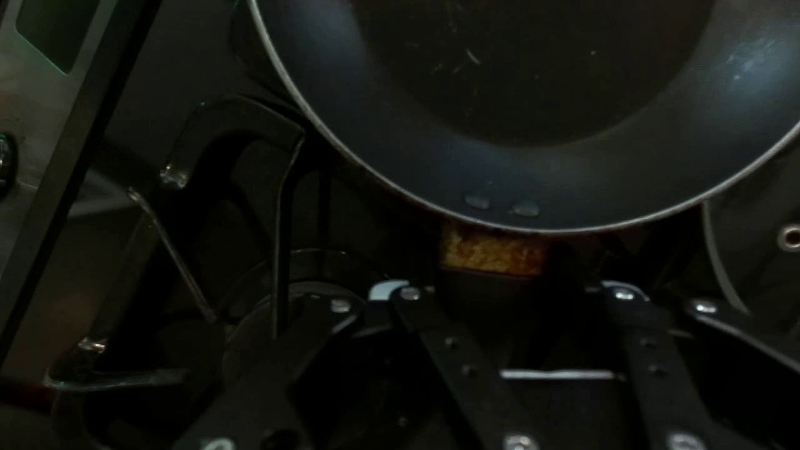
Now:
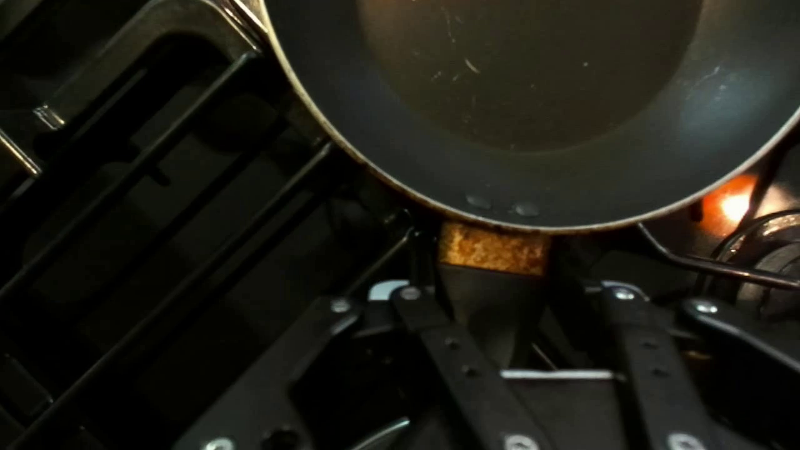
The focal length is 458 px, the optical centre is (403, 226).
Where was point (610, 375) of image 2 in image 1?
on the gripper
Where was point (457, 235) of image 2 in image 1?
moved
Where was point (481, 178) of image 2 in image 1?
moved
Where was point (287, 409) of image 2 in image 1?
on the gripper
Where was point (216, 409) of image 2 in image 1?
on the gripper
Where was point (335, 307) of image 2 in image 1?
on the gripper
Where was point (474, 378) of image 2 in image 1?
on the gripper
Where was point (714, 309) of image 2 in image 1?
on the gripper
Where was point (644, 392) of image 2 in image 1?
on the gripper
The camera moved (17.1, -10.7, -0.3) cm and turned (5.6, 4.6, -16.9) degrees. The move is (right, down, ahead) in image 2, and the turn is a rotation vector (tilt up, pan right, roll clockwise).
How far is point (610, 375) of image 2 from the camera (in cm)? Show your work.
In image 1: it moves with the camera, so can't triangulate
Depth by eye ≈ 9.6 cm
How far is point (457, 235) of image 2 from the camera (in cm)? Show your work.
In image 1: it moved, so can't triangulate
Depth by eye ≈ 15.9 cm
